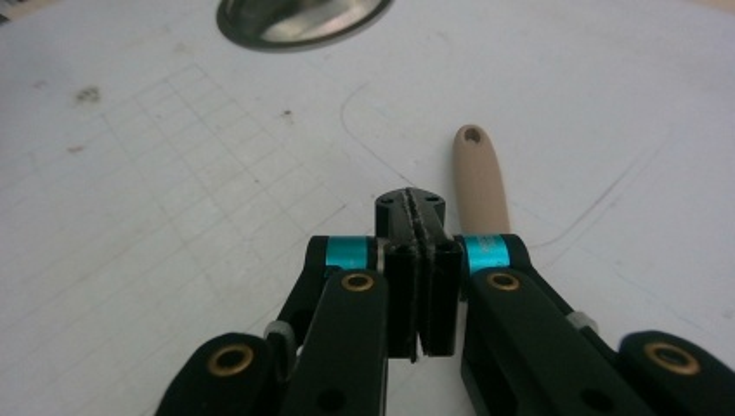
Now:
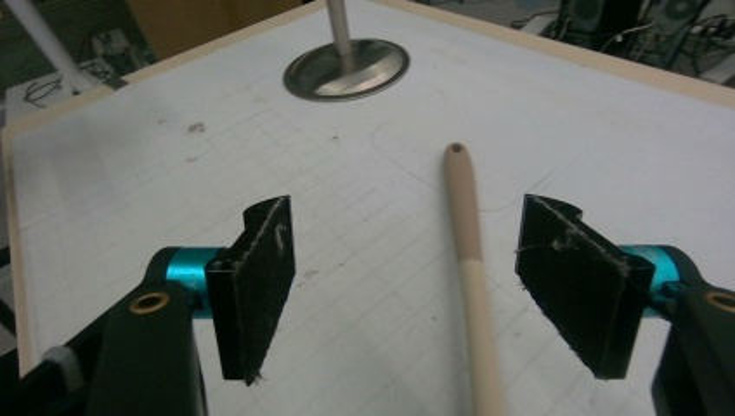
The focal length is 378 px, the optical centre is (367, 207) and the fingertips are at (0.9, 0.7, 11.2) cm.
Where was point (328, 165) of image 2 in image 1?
[276, 161]
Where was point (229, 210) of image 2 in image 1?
[123, 242]
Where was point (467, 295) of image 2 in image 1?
out of view
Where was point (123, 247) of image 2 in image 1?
out of view
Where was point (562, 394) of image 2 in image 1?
out of view
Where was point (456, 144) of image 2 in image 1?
[472, 129]
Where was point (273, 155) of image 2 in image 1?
[195, 142]
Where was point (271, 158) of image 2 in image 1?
[192, 148]
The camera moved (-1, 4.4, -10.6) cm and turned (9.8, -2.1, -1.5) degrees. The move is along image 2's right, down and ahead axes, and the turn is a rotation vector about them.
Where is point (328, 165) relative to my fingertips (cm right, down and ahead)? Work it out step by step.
In image 1: (276, 161)
Lens distortion: small
Corrected for the turn = (276, 161) rotated by (-9.8, 2.1, 1.5) degrees = (291, 224)
Parallax in y = 224 - 165 = 59 px
Pixels from centre = 224 - 207 = 17 px
Depth = (focal length * move down - pixels from centre * move ahead) / parallax = (378 * 4.4 - 17 * (-10.6)) / 59 = (1663.2 - (-180.2)) / 59 = 1843.4 / 59 = 31.2 cm
Right of the camera = (x - centre x) * depth / focal length = (328 - 367) * 31.2 / 378 = -3.2 cm
Down from the camera = (y - centre y) * depth / focal length = (165 - 207) * 31.2 / 378 = -3.5 cm
Offset = (right, down, depth) - fingertips = (-3.2, -3.5, 31.2) - (0.9, 0.7, 11.2) = (-4.1, -4.2, 20.0) cm
Between the fingers? no
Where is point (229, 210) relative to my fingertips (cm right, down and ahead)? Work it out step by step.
In image 1: (123, 242)
Lens distortion: small
Corrected for the turn = (123, 242) rotated by (-9.8, 2.1, 1.5) degrees = (134, 301)
Parallax in x = 134 - 229 = -95 px
Pixels from centre = 134 - 367 = -233 px
Depth = (focal length * move right - pixels from centre * move ahead) / parallax = (378 * (-1) - (-233) * (-10.6)) / (-95) = (-378 - 2469.8) / (-95) = -2847.8 / (-95) = 30.0 cm
Right of the camera = (x - centre x) * depth / focal length = (229 - 367) * 30.0 / 378 = -11.0 cm
Down from the camera = (y - centre y) * depth / focal length = (210 - 207) * 30.0 / 378 = 0.2 cm
Offset = (right, down, depth) - fingertips = (-11.0, 0.2, 30.0) - (0.9, 0.7, 11.2) = (-11.9, -0.5, 18.8) cm
Between the fingers? no
